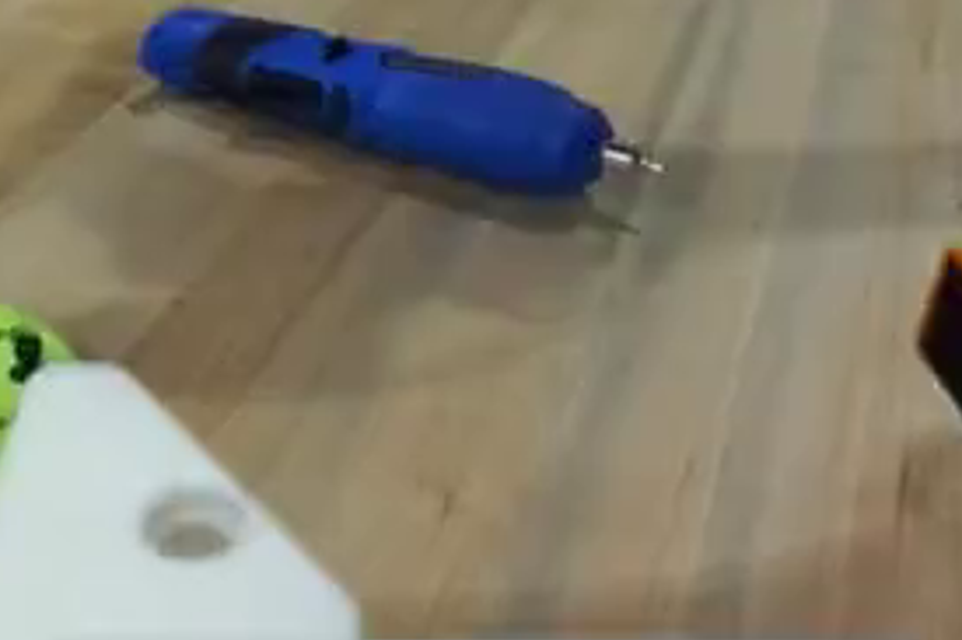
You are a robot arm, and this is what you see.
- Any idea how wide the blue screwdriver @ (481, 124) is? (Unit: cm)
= 4.2
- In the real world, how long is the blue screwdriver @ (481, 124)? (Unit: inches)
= 8.8
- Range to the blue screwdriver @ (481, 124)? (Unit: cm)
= 49.4
